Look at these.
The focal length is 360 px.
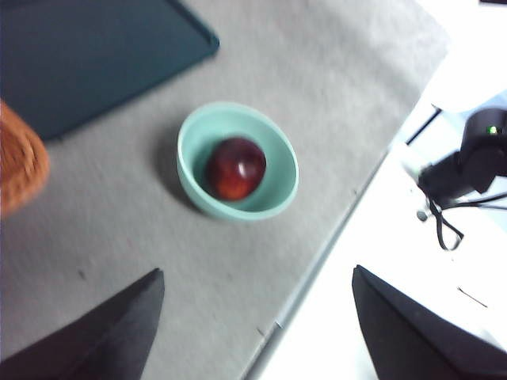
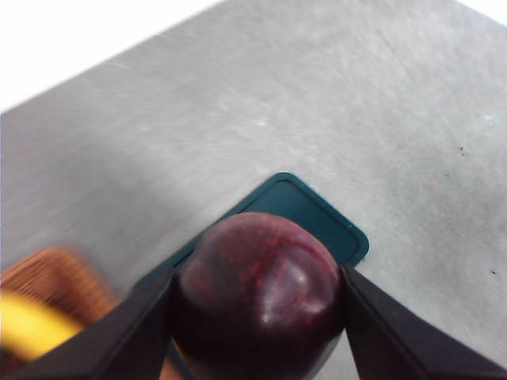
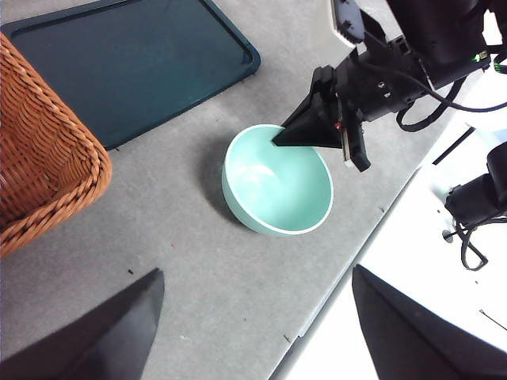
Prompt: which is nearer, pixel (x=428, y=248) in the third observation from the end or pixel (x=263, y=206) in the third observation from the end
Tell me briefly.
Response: Pixel (x=263, y=206) in the third observation from the end, it seems.

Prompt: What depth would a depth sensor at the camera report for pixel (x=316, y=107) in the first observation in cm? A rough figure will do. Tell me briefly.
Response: Somewhere near 50 centimeters.

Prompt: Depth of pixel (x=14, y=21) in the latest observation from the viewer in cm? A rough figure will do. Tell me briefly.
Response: I'd estimate 36 centimeters.

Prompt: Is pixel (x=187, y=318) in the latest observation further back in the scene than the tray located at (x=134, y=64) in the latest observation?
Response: no

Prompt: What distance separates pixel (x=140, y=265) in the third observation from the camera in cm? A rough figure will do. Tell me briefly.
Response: I'd estimate 32 centimeters.

